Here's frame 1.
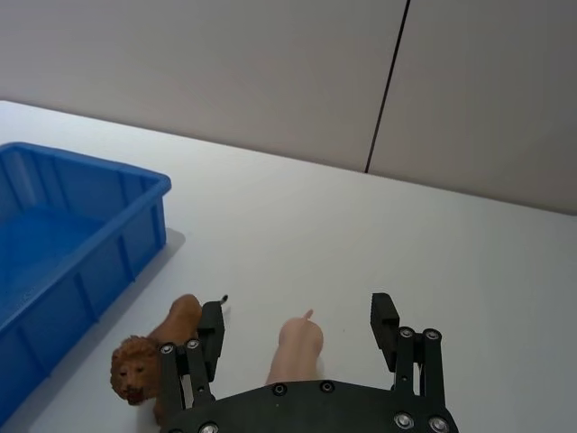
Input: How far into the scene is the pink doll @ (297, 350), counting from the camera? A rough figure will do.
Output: approx. 23 cm
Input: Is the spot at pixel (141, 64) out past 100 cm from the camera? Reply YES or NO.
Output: NO
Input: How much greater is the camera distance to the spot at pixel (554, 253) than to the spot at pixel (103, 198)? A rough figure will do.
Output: approx. 5 cm
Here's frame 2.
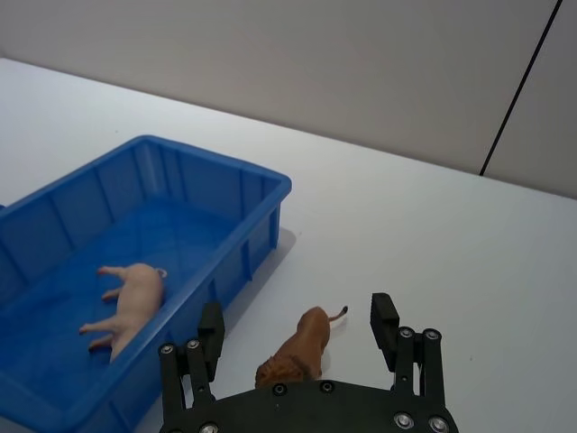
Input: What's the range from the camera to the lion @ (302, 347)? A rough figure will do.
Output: approx. 21 cm
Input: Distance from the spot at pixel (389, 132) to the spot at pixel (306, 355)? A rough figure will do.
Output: approx. 39 cm
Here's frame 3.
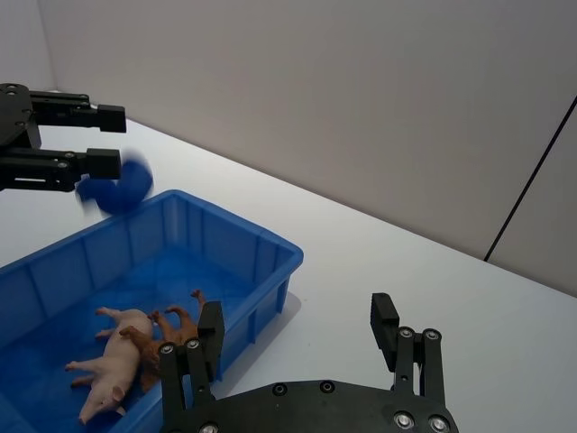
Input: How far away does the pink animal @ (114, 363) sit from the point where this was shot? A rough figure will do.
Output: approx. 27 cm
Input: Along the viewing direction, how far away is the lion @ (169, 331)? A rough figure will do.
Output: approx. 30 cm
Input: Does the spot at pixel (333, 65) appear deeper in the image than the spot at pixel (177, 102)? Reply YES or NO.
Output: NO
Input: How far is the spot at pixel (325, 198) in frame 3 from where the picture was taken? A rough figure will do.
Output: approx. 59 cm
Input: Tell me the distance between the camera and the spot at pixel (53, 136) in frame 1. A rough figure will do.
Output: approx. 52 cm
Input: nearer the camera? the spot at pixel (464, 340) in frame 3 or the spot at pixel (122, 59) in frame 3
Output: the spot at pixel (464, 340) in frame 3
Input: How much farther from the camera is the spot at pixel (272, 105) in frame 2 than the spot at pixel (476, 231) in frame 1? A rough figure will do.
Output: 13 cm
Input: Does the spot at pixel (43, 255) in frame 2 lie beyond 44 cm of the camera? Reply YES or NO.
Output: NO
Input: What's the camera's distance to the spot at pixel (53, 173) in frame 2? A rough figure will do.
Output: approx. 44 cm
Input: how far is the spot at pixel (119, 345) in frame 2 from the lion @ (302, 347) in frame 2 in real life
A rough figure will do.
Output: approx. 12 cm
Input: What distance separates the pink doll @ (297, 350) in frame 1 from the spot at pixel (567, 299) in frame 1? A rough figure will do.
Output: approx. 29 cm
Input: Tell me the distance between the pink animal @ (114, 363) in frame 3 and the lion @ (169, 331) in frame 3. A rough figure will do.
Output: approx. 5 cm
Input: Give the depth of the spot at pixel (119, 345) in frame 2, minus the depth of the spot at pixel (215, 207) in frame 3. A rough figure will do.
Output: -15 cm
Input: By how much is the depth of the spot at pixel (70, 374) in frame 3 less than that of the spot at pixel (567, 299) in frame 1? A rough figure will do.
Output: 6 cm
